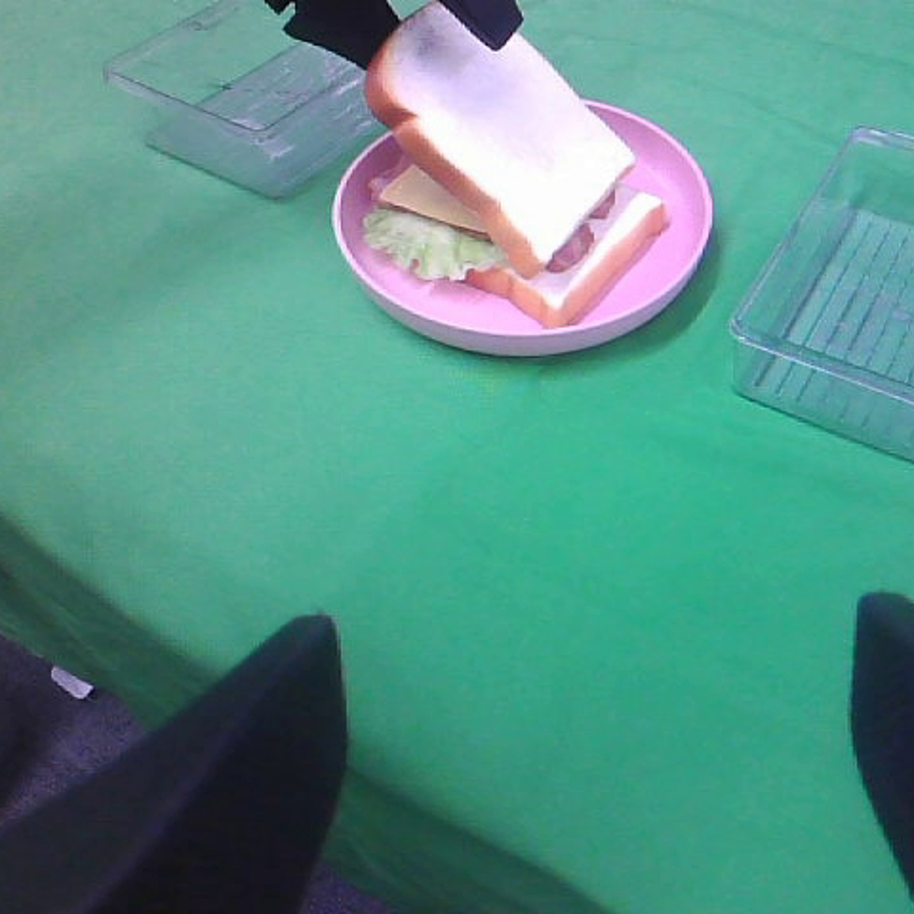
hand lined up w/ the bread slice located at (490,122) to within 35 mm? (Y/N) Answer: N
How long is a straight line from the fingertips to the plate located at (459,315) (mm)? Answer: That's about 386 mm.
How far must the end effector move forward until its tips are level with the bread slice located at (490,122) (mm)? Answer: 389 mm ahead.
